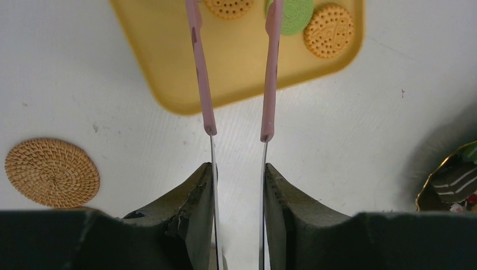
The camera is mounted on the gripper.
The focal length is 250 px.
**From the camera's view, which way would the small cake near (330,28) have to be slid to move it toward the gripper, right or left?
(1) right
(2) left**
(2)

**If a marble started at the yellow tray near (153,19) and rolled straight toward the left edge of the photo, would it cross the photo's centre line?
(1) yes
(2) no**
(2)

